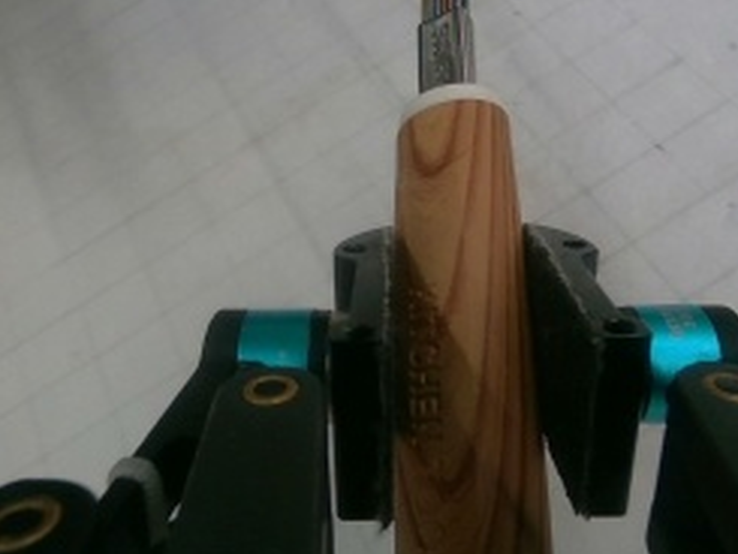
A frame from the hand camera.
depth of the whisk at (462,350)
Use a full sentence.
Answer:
The whisk at (462,350) appears at a camera distance of 3.3in.
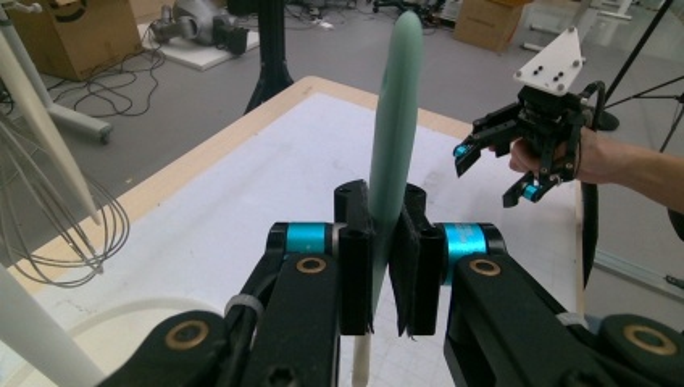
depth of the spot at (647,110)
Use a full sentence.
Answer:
The spot at (647,110) appears at a camera distance of 91.8in.
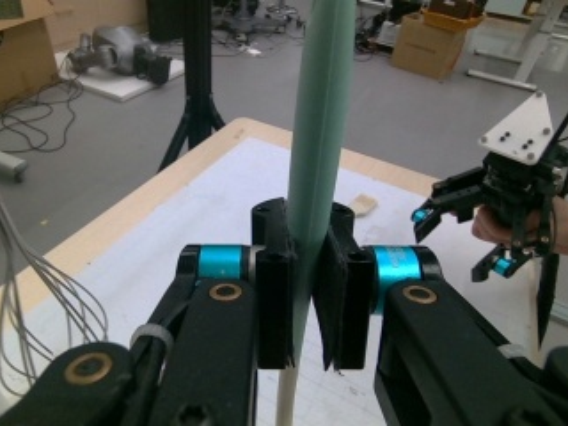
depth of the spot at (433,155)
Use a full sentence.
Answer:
The spot at (433,155) appears at a camera distance of 82.6in.
